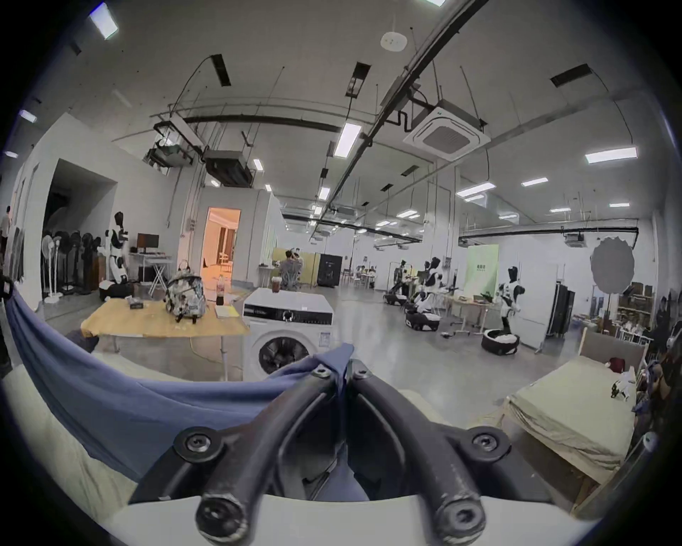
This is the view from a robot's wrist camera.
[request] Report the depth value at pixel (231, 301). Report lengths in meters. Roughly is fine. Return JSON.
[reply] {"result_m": 3.96}
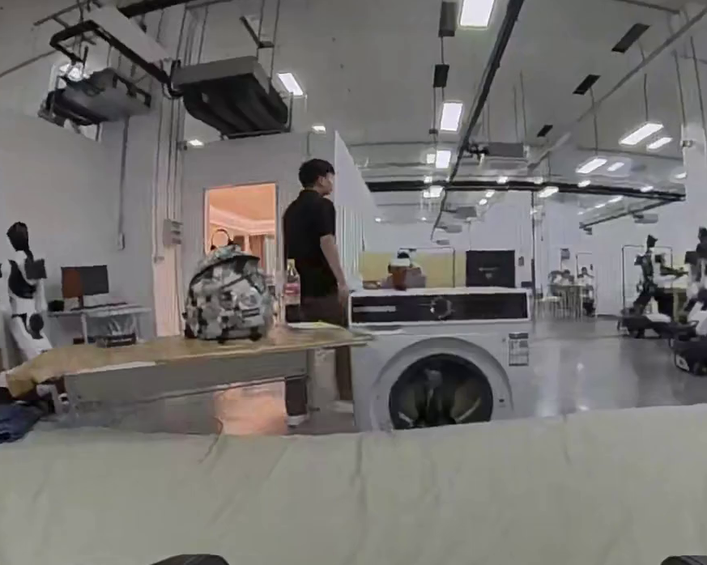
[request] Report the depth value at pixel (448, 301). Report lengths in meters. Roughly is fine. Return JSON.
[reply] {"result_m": 1.43}
